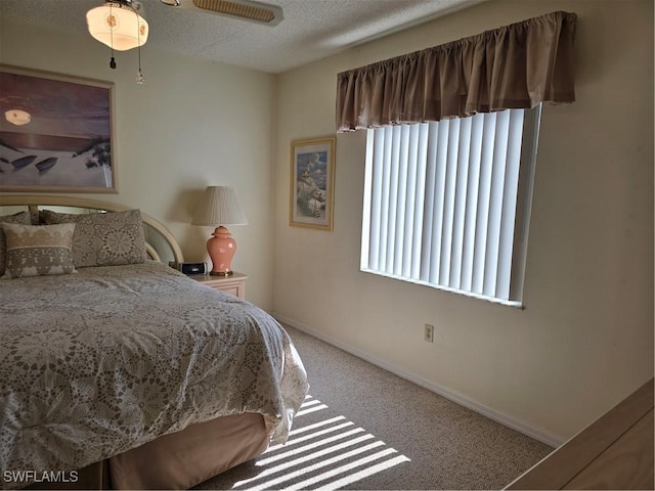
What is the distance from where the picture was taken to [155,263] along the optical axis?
3.02 m

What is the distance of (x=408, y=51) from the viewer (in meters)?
2.84

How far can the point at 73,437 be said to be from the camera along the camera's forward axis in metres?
1.40

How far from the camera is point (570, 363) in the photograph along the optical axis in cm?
215

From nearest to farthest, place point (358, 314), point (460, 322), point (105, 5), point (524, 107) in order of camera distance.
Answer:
point (105, 5) < point (524, 107) < point (460, 322) < point (358, 314)

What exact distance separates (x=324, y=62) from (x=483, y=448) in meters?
3.02

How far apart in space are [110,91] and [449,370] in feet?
10.5

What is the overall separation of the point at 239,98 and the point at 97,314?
271cm

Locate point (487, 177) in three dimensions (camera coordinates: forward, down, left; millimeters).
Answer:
(2471, -398, -936)

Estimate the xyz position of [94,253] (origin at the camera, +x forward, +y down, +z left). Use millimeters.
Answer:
(2803, 51, 1544)

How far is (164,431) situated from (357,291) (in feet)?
6.52

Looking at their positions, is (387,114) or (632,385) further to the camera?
(387,114)

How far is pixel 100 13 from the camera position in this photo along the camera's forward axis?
1.74 metres

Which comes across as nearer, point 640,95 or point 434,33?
point 640,95

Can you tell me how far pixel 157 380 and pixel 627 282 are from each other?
6.79 feet

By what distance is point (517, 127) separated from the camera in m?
2.32

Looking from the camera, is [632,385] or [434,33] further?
[434,33]

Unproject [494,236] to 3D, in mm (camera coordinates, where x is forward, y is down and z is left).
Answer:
(2467, -51, -977)

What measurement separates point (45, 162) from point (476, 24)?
9.94ft

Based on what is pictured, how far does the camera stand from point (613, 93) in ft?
6.42

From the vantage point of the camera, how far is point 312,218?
12.3ft

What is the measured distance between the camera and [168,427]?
1.61m

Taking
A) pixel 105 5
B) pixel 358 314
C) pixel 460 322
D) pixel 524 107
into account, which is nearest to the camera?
pixel 105 5
